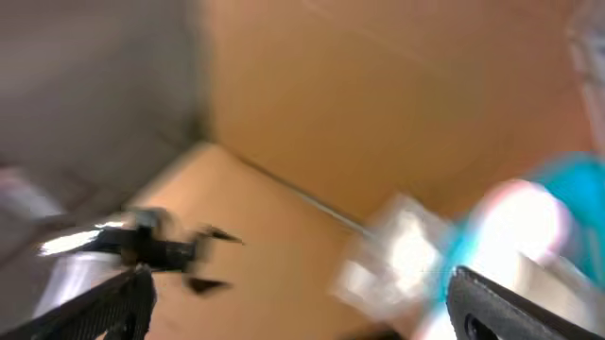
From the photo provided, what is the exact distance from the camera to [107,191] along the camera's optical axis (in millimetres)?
2623

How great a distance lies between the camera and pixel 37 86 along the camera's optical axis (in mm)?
1930

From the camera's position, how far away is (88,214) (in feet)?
8.337

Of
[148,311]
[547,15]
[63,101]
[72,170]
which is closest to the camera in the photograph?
[148,311]

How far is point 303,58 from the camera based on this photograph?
683 millimetres

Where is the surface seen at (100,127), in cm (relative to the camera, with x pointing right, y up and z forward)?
(-154.4, 32.4, 235.9)

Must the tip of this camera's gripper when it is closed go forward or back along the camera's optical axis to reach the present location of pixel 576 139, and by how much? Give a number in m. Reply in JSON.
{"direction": "forward", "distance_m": 0.335}

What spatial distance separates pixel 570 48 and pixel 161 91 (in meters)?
2.671

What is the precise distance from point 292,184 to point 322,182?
142 mm

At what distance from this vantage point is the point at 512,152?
1.863ft

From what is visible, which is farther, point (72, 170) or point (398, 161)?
point (72, 170)

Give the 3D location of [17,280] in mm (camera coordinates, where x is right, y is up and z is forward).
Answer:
(-1979, -787, 2133)

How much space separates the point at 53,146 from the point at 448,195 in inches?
101.60

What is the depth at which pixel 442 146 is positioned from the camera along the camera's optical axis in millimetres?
686

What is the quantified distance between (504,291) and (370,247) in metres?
0.783

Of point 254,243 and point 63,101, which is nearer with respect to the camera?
point 254,243

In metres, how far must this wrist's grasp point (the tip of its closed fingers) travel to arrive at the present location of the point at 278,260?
1.020

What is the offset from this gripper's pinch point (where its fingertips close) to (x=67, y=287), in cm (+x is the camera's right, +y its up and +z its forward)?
(-35.7, -14.8, 37.2)

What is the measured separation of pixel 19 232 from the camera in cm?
218.9

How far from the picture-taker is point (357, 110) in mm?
723

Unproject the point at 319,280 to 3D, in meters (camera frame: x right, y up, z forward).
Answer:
(0.067, -0.393, 1.072)

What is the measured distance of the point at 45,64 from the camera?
190.8 cm

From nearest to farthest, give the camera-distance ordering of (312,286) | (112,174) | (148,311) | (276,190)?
1. (148,311)
2. (312,286)
3. (276,190)
4. (112,174)

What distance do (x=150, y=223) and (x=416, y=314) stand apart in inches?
21.13

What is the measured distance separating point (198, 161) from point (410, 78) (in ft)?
2.788

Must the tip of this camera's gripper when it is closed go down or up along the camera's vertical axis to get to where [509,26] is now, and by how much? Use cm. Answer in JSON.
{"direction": "up", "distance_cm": 25.8}
